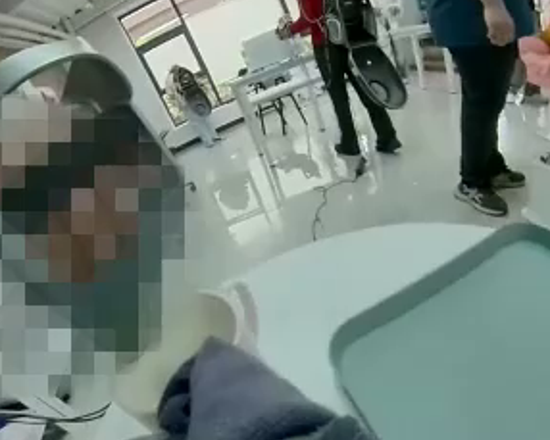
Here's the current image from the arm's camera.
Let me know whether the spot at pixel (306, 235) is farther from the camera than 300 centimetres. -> No.
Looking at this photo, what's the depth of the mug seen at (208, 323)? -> Approx. 16.1 centimetres.
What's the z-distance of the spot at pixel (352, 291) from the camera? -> Approx. 26.2 centimetres.
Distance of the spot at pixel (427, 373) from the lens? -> Approx. 17.6 centimetres.
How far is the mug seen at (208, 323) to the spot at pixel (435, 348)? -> Approx. 16.3 centimetres.
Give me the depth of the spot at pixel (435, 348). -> Approx. 19.1 centimetres.
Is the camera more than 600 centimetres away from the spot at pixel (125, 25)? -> No.
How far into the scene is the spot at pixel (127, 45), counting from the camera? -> Approx. 356.1 centimetres.
